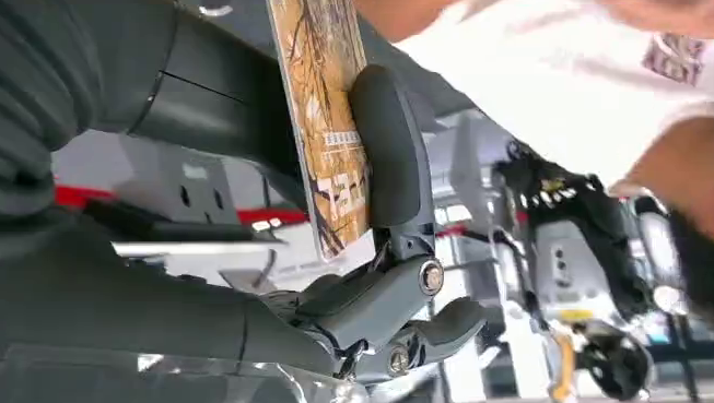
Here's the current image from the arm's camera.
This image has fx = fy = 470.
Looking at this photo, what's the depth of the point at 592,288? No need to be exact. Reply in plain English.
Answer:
Looks like 1.5m.
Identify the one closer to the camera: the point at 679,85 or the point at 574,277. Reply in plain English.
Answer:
The point at 679,85, I think.
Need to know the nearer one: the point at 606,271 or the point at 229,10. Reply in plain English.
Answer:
The point at 606,271, I think.
